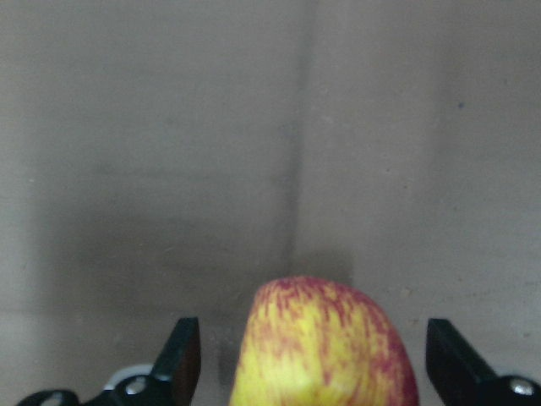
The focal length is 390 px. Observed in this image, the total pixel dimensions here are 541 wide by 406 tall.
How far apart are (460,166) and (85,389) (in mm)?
178

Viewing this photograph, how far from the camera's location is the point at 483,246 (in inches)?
6.21

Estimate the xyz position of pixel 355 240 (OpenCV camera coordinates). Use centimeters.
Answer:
(3.3, 1.5, 15.7)

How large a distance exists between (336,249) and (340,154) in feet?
0.124

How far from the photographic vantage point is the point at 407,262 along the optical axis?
15.8 centimetres

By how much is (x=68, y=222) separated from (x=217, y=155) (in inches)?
2.58

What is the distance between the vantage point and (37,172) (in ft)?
0.500

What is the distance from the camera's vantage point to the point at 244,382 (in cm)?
11.5

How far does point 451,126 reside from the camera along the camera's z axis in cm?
15.2

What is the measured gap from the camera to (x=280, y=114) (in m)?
0.150

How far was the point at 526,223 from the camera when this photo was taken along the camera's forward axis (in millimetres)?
157

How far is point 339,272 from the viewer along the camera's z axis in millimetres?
158

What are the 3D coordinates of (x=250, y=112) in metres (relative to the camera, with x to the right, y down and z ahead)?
(-0.009, -0.035, 0.150)

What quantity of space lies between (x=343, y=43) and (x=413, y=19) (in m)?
0.028

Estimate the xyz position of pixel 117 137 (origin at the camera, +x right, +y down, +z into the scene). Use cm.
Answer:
(-6.1, -2.5, 15.1)

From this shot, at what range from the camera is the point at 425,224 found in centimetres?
15.6

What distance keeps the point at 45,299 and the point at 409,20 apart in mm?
180

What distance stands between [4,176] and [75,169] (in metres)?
0.028
